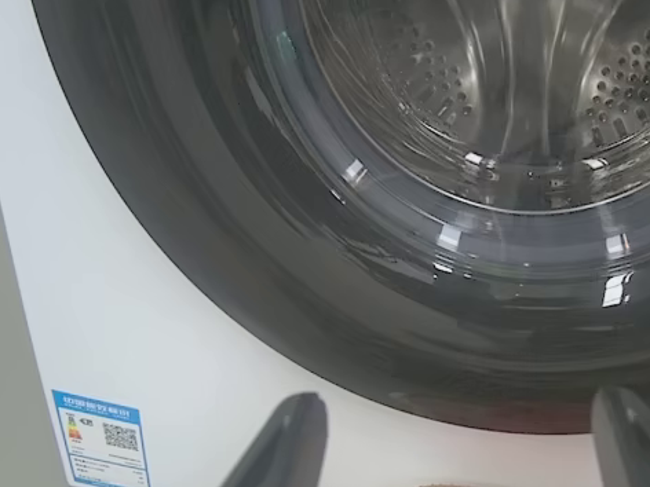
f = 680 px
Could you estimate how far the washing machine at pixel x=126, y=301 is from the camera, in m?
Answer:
0.479
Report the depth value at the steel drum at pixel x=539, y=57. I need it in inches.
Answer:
14.3
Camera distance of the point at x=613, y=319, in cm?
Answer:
36.9
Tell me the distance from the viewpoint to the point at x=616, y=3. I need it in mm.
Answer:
336
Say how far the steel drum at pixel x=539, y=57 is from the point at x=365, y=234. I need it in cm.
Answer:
14.1
